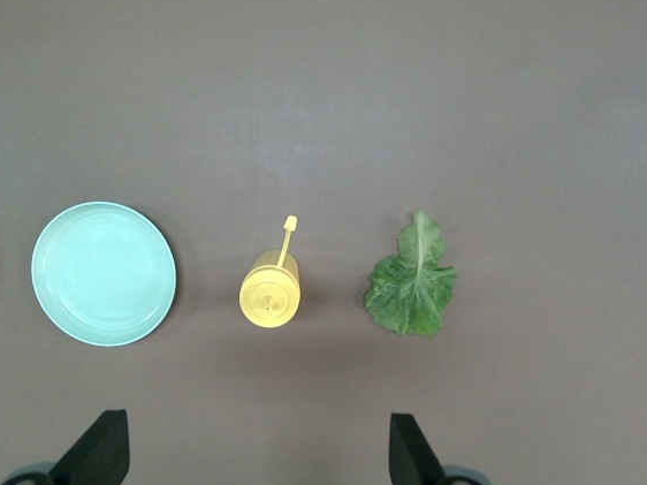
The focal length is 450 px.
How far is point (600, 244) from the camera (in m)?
0.601
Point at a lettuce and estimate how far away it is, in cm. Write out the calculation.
Pixel: (412, 287)
Endpoints: (391, 331), (440, 232)
Size in the image = √((440 - 391)² + (331 - 232)²) = 110 px
Actual size ≈ 15.1 cm
Depth = focal length × actual size / size in the image = 450 × 15.1 / 110 = 61.8 cm
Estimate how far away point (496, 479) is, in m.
0.655
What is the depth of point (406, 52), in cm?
57.3
